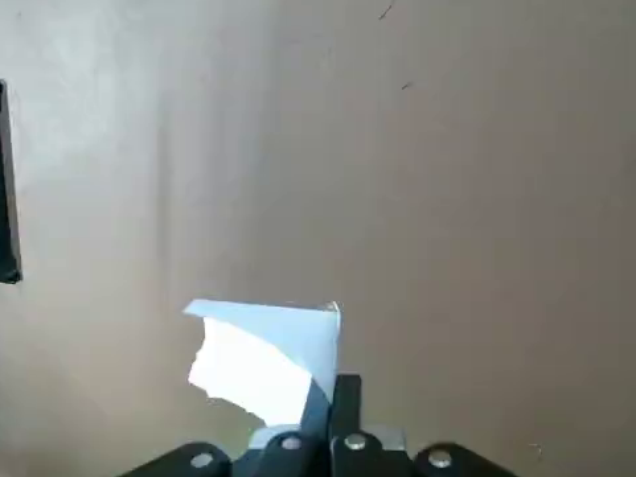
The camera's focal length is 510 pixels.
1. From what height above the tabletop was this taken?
40.6 cm
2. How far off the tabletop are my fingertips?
29.1 cm
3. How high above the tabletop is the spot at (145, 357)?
0.0 cm
